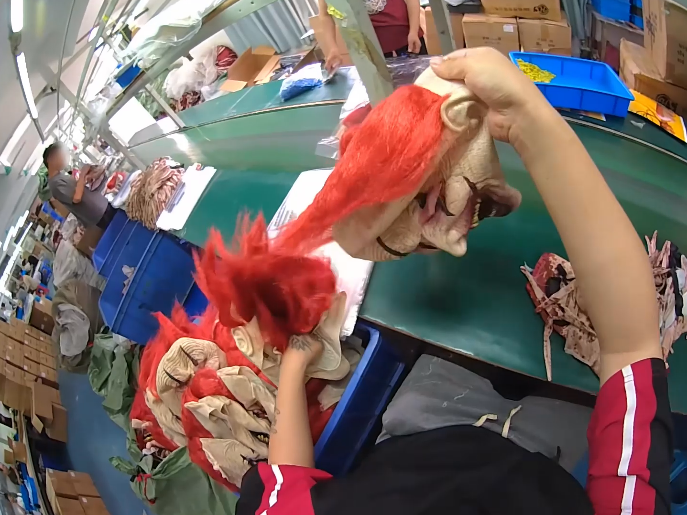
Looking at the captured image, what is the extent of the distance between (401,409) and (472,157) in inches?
18.47

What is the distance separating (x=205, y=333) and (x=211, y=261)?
0.310 m

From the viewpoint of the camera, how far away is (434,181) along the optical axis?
305 mm

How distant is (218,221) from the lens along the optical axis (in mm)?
968

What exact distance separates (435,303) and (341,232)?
0.287m

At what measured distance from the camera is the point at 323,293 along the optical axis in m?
0.527

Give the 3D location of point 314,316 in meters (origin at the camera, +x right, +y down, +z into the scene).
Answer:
(-0.055, 0.110, 0.541)

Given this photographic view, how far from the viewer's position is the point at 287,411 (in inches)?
18.69

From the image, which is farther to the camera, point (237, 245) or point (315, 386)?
point (315, 386)

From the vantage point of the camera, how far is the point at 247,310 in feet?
1.738

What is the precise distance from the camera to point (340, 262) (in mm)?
646

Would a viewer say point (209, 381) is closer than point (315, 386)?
Yes

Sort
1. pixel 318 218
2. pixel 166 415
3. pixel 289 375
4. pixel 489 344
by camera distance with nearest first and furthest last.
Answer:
pixel 318 218
pixel 489 344
pixel 289 375
pixel 166 415

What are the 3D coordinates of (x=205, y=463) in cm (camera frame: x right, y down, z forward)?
(-30.9, 44.2, 47.0)

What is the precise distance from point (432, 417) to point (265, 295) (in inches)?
15.43

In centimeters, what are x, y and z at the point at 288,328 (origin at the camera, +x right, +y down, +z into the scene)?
(-11.0, 13.8, 56.4)

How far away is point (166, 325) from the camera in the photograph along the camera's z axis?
0.669 m

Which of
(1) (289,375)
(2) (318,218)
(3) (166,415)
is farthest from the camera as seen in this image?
(3) (166,415)

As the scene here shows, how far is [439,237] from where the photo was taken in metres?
0.320

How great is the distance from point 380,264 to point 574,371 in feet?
1.512

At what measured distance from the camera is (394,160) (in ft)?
0.800

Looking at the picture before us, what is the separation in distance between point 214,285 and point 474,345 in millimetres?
472

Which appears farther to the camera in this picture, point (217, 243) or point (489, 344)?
point (217, 243)
